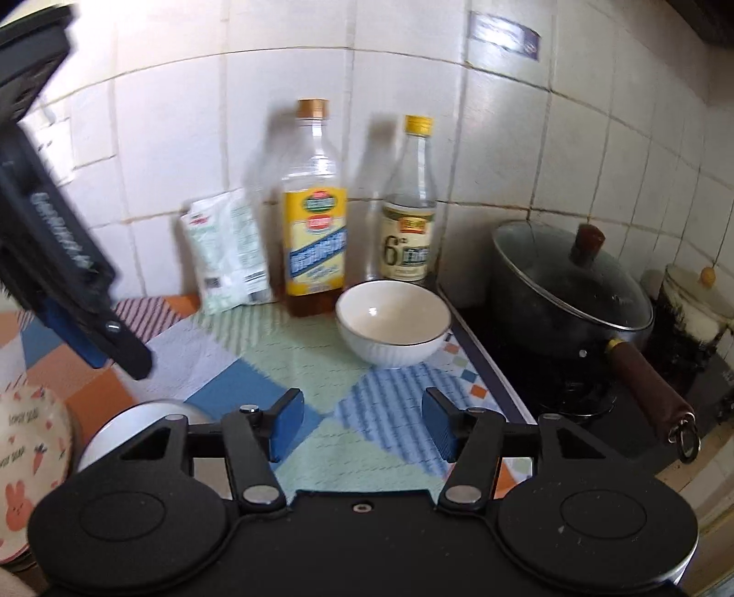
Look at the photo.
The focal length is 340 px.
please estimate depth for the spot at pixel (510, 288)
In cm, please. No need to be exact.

38

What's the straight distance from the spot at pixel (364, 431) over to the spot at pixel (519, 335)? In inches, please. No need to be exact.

9

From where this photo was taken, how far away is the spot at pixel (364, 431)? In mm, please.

300

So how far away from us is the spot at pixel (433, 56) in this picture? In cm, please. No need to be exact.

34

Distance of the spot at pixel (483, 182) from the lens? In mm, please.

459

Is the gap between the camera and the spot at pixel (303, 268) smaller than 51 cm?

yes

